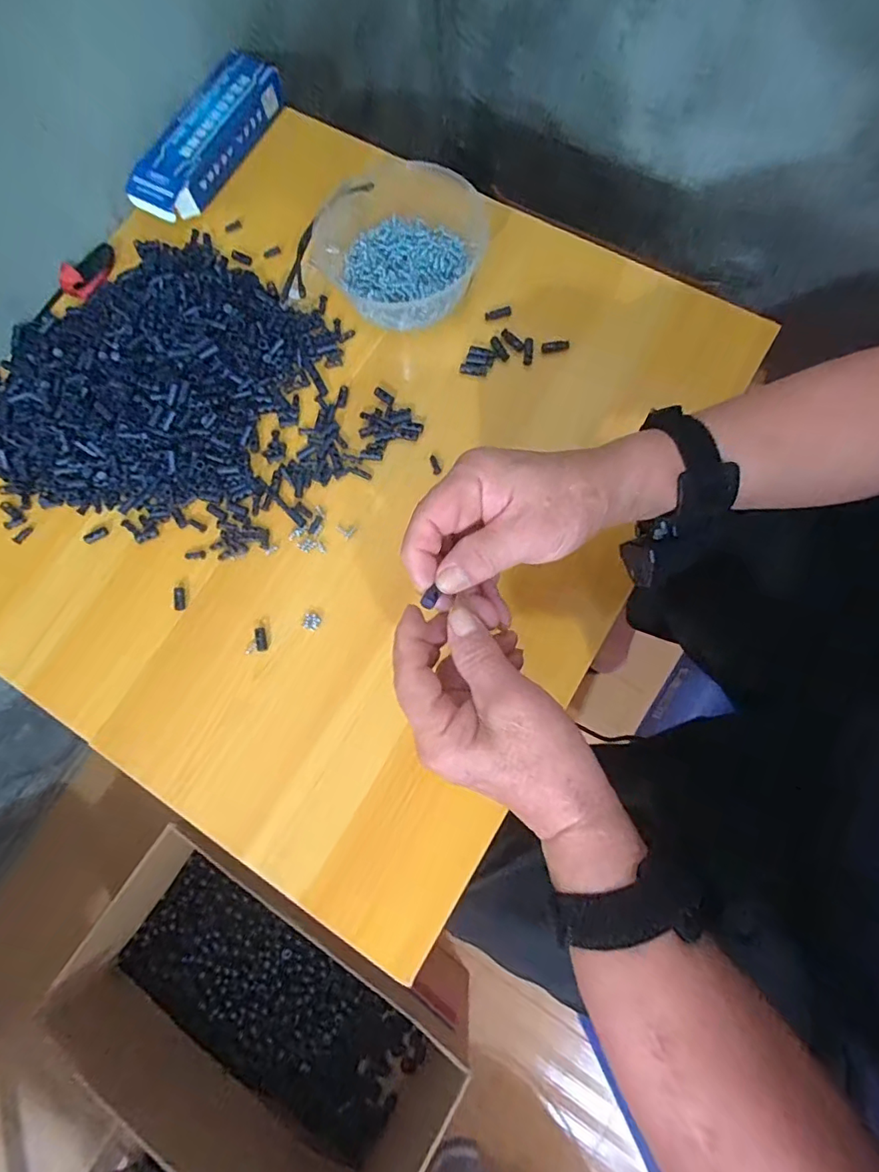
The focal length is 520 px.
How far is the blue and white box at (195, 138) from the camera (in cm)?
48.4
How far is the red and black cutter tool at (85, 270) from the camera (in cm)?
47.5
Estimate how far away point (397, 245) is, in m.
0.428
